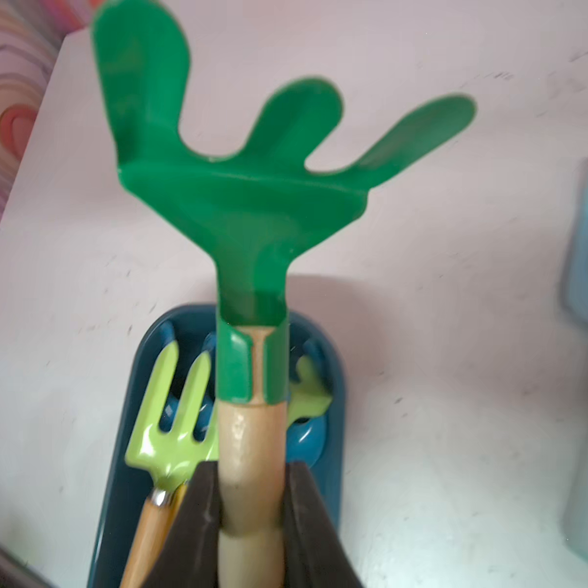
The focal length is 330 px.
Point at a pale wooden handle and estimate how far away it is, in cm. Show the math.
Position in the image: (252, 425)
Edge pixels: (220, 494), (282, 494)
Apparent size = 282 − 220 = 62 px
True size ≈ 1.6 cm
Depth = focal length × true size / apparent size = 330 × 1.6 / 62 = 8.5 cm
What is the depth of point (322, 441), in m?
0.220
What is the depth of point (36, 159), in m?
0.529
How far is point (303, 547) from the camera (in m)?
0.064
